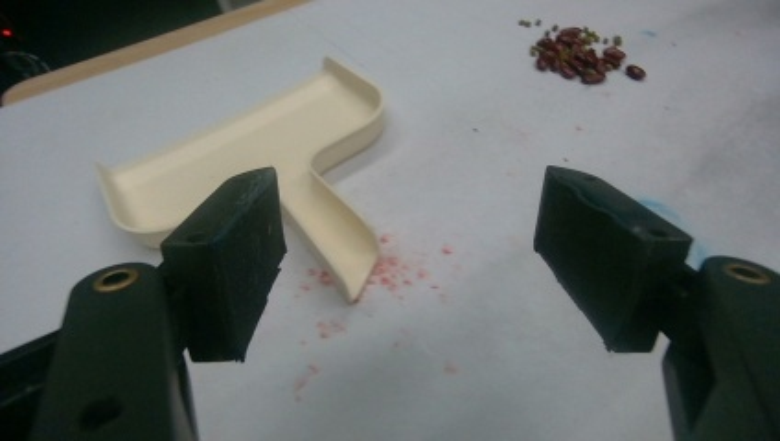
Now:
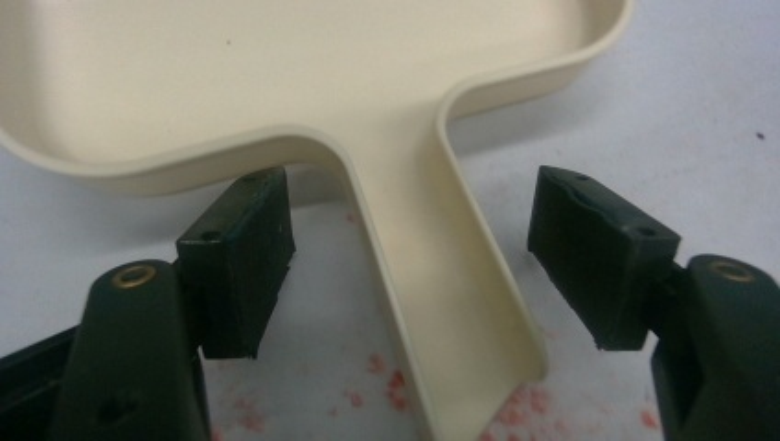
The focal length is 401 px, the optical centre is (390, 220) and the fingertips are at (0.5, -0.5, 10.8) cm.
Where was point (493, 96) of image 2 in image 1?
[339, 152]
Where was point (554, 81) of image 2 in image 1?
[368, 137]
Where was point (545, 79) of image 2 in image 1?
[359, 138]
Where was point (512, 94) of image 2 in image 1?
[347, 149]
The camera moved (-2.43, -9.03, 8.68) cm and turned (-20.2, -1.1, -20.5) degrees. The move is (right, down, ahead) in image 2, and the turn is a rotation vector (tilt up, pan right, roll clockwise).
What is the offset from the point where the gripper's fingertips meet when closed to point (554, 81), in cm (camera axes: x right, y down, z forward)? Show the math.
In image 1: (368, 137)
Lens distortion: small
Without the rotation = (368, 137) rotated by (20.2, 1.1, 20.5) degrees = (436, -28)
Parallax in x = 436 - 554 = -118 px
Pixels from centre = 436 - 390 = 46 px
Depth = (focal length × move right - pixels from centre × move ahead) / parallax = (401 × (-2.43) - 46 × 8.68) / (-118) = (-974.43 - 399.28) / (-118) = -1373.71 / (-118) = 11.6 cm
Right of the camera = (x - centre x) × depth / focal length = (554 - 390) × 11.6 / 401 = 4.7 cm
Down from the camera = (y - centre y) × depth / focal length = (81 - 220) × 11.6 / 401 = -4.0 cm
Offset = (right, down, depth) - fingertips = (4.7, -4.0, 11.6) - (0.5, -0.5, 10.8) = (4.2, -3.5, 0.8) cm
Between the fingers? no
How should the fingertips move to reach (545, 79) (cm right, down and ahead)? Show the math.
In image 1: (359, 138)
Lens distortion: small
Without the rotation = (359, 138) rotated by (20.2, 1.1, 20.5) degrees = (426, -30)
Parallax in x = 426 - 545 = -119 px
Pixels from centre = 426 - 390 = 36 px
Depth = (focal length × move right - pixels from centre × move ahead) / parallax = (401 × (-2.43) - 36 × 8.68) / (-119) = (-974.43 - 312.48) / (-119) = -1286.91 / (-119) = 10.8 cm
Right of the camera = (x - centre x) × depth / focal length = (545 - 390) × 10.8 / 401 = 4.2 cm
Down from the camera = (y - centre y) × depth / focal length = (79 - 220) × 10.8 / 401 = -3.8 cm
Offset = (right, down, depth) - fingertips = (4.2, -3.8, 10.8) - (0.5, -0.5, 10.8) = (3.7, -3.3, 0.0) cm
Between the fingers? no
